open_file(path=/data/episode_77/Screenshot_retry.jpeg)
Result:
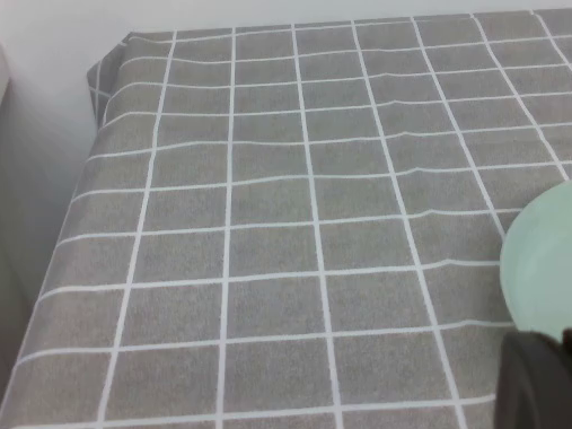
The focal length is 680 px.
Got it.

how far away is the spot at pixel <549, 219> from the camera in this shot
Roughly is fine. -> 0.36 m
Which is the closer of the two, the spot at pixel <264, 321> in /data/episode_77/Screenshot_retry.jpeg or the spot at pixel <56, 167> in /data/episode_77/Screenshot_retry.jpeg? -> The spot at pixel <264, 321> in /data/episode_77/Screenshot_retry.jpeg
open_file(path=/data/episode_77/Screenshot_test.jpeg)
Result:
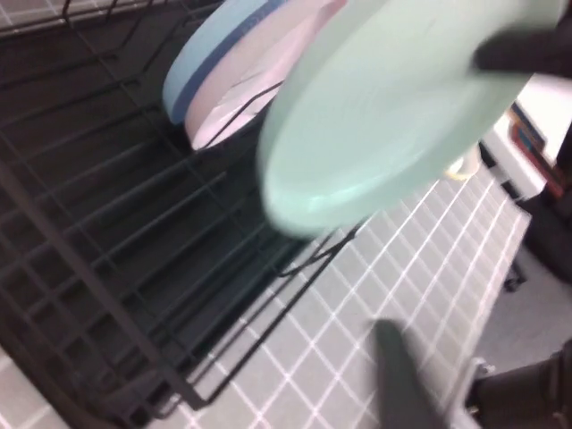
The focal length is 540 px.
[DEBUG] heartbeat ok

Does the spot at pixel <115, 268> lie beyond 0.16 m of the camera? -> Yes
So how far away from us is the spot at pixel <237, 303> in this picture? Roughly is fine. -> 0.47 m
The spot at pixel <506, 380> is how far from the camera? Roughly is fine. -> 0.57 m
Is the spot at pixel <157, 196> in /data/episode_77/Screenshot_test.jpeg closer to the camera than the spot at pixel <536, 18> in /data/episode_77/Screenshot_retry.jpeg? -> Yes
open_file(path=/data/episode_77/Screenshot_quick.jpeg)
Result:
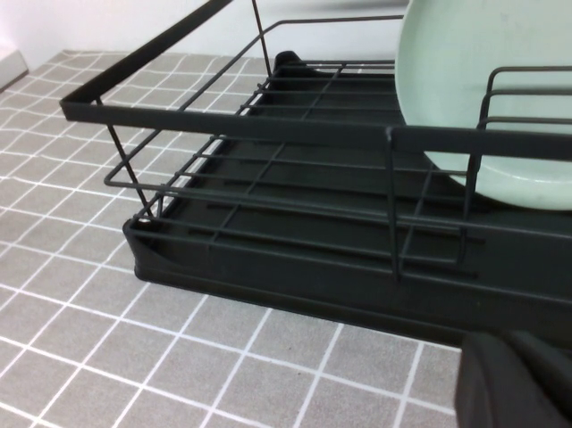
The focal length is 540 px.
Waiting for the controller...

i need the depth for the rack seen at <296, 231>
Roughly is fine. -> 0.37 m
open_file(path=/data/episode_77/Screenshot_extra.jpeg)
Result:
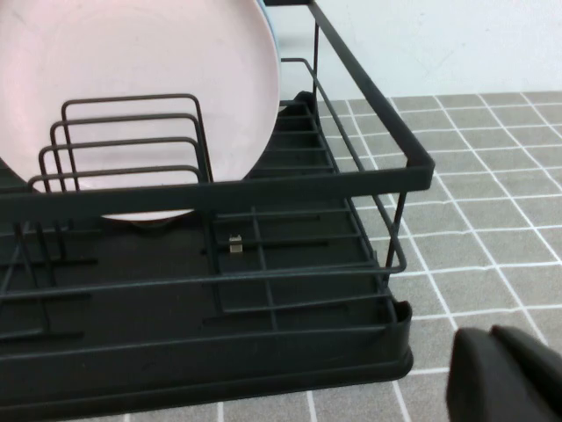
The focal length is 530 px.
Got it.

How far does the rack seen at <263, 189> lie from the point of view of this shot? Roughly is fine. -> 0.25 m
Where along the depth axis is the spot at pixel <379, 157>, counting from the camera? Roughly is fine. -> 0.54 m
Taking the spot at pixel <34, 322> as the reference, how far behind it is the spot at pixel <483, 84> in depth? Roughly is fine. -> 0.31 m
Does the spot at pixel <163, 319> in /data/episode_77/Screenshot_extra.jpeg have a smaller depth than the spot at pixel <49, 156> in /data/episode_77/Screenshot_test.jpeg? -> Yes
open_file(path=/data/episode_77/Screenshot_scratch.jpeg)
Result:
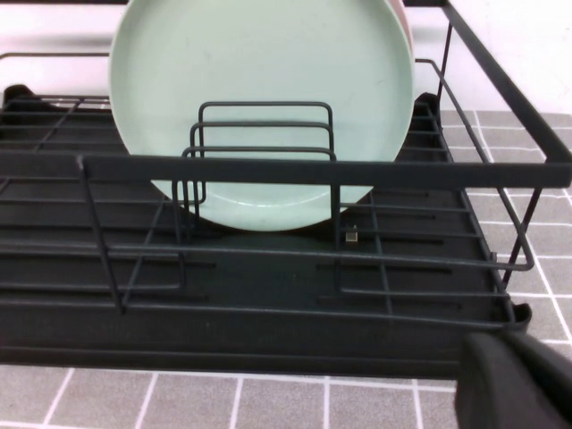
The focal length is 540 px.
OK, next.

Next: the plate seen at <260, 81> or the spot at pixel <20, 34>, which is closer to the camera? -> The plate seen at <260, 81>
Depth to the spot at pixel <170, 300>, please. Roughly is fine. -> 0.33 m
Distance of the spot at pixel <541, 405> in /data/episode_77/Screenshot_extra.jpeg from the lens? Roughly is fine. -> 0.08 m
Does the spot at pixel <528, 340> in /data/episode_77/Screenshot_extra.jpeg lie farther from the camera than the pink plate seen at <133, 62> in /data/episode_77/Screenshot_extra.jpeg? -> No
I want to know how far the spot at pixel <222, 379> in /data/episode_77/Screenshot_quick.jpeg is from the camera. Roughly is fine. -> 0.32 m
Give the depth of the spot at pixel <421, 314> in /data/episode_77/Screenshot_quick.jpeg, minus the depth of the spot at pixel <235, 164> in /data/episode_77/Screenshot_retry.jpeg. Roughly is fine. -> -0.11 m
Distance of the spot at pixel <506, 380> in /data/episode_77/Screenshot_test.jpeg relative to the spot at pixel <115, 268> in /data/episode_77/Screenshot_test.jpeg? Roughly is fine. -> 0.42 m
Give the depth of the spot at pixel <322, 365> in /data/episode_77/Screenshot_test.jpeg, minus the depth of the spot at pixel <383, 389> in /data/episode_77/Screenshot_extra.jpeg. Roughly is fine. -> 0.18 m
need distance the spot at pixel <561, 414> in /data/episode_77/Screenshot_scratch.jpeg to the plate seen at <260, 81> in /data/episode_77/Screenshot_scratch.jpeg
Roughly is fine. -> 0.30 m
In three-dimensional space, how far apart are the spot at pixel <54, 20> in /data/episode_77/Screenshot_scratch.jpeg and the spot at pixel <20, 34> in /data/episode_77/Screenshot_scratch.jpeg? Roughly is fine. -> 0.04 m
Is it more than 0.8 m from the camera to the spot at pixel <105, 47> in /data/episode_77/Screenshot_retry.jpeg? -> No
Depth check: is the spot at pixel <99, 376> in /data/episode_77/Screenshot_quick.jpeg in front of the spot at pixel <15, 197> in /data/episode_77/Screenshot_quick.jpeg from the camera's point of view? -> Yes
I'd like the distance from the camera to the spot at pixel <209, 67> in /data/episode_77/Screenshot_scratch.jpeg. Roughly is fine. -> 0.35 m
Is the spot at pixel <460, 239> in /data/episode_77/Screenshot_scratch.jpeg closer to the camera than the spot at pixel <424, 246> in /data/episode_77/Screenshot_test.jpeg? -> Yes
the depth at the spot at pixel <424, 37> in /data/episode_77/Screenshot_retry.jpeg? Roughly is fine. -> 0.52 m
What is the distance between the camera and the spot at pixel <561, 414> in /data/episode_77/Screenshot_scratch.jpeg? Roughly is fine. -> 0.08 m
